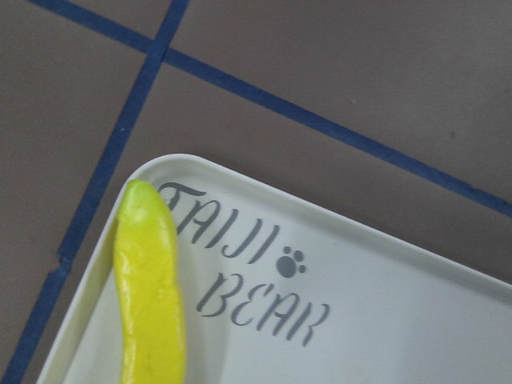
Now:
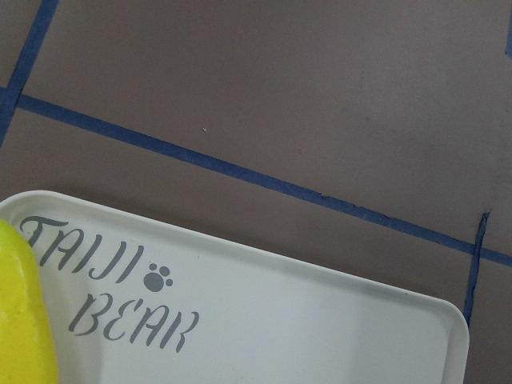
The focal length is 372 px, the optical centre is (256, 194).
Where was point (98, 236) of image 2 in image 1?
[235, 210]
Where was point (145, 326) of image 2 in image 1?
[273, 313]
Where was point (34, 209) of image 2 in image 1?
[174, 174]
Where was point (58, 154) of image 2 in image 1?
[199, 117]
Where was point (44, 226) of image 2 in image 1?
[181, 194]
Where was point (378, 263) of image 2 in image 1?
out of view
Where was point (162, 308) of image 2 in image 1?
[293, 296]
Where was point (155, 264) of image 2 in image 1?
[289, 247]
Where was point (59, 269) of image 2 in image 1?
[193, 242]
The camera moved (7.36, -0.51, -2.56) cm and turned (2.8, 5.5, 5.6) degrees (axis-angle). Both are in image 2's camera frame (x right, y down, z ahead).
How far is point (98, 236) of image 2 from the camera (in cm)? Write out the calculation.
Same point in image 1: (235, 210)
Lens distortion: small
Corrected for the turn = (235, 210) rotated by (-2.8, -5.5, -5.6) degrees = (201, 232)
Disparity in x = 201 - 98 = 103 px
Pixels from centre = 201 - 256 = -55 px
Depth = (focal length × move right - pixels from centre × move ahead) / disparity = (372 × 7.36 - (-55) × (-2.56)) / 103 = (2737.92 - 140.8) / 103 = 2597.12 / 103 = 25.2 cm
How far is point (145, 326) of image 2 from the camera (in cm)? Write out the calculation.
Same point in image 1: (273, 313)
Lens distortion: small
Corrected for the turn = (273, 313) rotated by (-2.8, -5.5, -5.6) degrees = (250, 333)
Disparity in x = 250 - 145 = 105 px
Pixels from centre = 250 - 256 = -6 px
Depth = (focal length × move right - pixels from centre × move ahead) / disparity = (372 × 7.36 - (-6) × (-2.56)) / 105 = (2737.92 - 15.36) / 105 = 2722.56 / 105 = 25.9 cm
